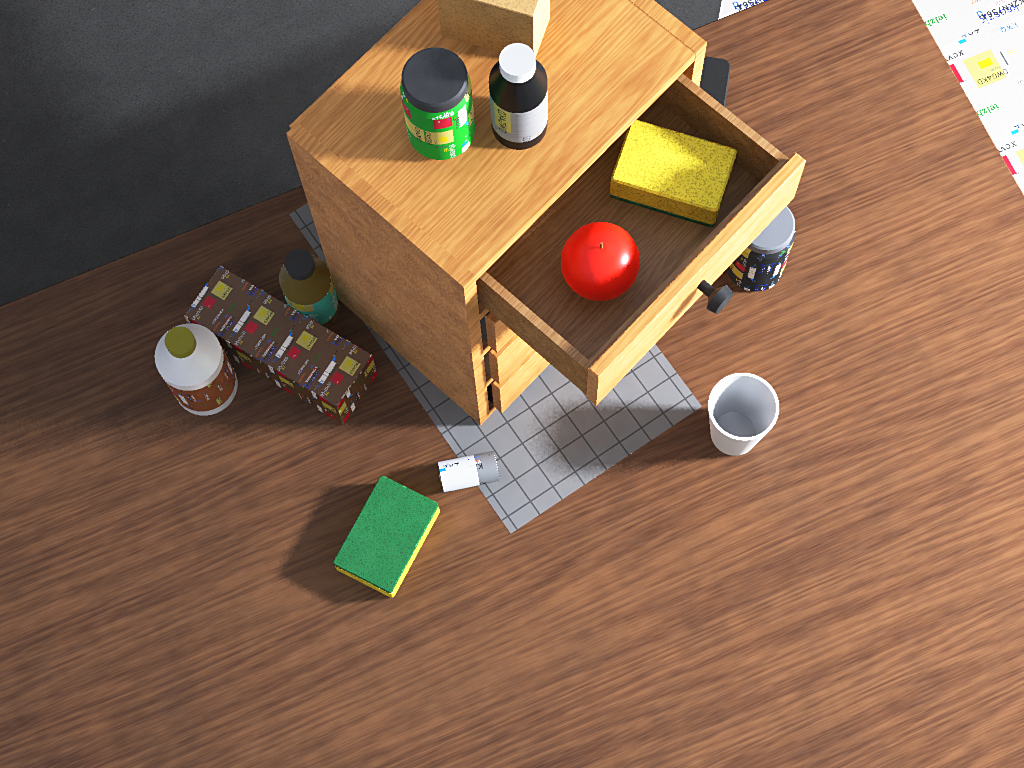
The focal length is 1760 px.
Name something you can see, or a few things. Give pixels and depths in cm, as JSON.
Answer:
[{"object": "battery", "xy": [468, 471], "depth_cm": 185.6}, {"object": "jar", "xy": [437, 103], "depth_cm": 145.3}]

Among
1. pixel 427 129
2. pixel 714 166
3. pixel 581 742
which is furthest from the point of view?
pixel 581 742

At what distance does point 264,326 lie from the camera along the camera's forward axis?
1.87 metres

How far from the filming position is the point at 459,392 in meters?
1.86

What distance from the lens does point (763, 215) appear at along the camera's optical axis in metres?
1.58

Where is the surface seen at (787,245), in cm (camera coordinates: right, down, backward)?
(29.0, -14.6, -185.3)

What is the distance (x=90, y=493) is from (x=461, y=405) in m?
0.41

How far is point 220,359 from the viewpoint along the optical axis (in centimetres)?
182.7

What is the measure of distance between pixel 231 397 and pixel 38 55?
0.55 meters

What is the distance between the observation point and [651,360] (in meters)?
1.93

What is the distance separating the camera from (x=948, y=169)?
1990 mm

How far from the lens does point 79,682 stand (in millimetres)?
1828

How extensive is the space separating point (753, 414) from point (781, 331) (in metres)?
0.11

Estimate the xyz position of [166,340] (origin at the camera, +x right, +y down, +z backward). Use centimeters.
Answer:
(-35.1, -4.4, -178.6)

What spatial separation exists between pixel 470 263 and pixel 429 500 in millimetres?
403

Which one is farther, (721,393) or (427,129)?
(721,393)

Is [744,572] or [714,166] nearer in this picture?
[714,166]

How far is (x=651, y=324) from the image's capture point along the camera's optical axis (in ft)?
5.00
